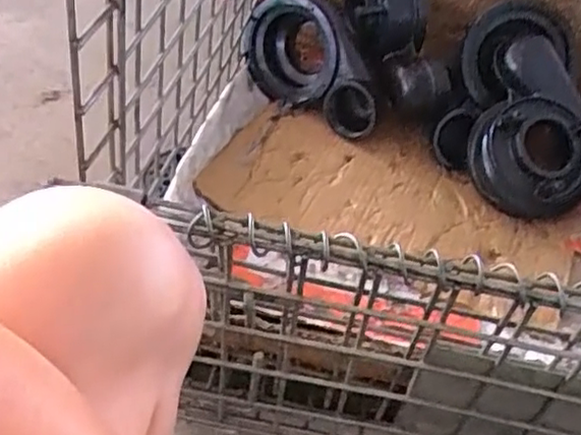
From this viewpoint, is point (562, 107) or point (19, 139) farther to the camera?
point (19, 139)

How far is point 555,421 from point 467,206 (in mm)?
323

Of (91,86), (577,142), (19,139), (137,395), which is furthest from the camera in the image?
(19,139)

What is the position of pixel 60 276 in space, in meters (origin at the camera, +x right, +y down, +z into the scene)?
(-0.105, 0.027, 0.303)

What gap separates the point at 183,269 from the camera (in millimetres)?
348

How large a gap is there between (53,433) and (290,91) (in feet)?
2.21

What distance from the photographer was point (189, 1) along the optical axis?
0.58m

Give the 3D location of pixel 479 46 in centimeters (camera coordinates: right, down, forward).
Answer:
(22.7, -20.6, 80.3)

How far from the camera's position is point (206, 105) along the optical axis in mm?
760

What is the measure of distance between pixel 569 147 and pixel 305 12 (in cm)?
36.7

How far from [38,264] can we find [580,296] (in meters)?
0.32

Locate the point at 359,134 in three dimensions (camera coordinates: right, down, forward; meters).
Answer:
(0.086, -0.104, 0.835)

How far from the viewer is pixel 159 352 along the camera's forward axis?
330mm

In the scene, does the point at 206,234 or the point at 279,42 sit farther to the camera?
the point at 279,42

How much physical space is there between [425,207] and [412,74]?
0.16 meters

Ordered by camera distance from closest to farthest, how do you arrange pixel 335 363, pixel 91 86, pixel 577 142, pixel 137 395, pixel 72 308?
pixel 72 308
pixel 137 395
pixel 91 86
pixel 335 363
pixel 577 142

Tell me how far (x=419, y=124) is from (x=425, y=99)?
3.2 centimetres

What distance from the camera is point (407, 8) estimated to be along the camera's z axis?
0.79 m

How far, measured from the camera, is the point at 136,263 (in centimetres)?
31.3

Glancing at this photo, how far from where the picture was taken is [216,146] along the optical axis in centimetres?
80.1

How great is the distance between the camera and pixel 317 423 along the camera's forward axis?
605mm

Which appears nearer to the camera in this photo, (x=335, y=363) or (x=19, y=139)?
(x=335, y=363)

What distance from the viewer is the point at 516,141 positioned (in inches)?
29.00
